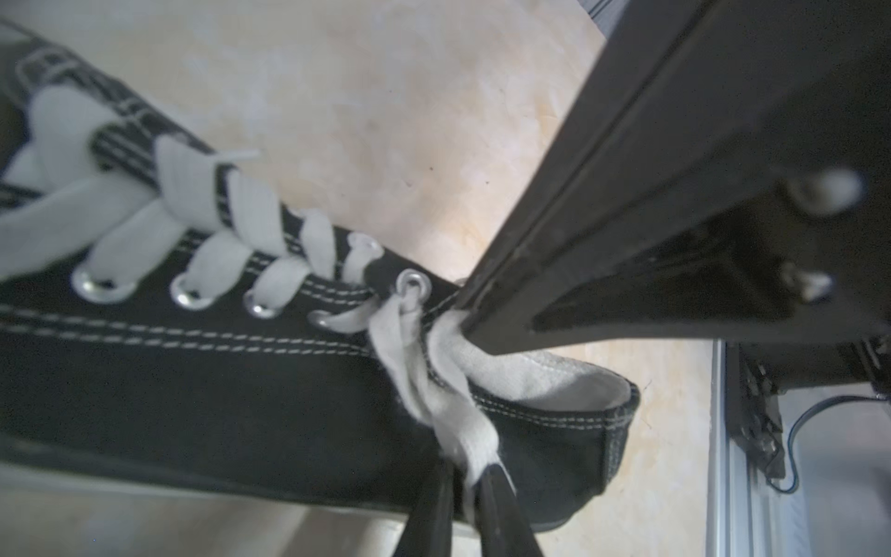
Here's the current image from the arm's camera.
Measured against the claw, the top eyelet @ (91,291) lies left.
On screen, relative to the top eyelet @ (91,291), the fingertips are lower.
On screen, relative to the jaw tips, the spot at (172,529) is lower.
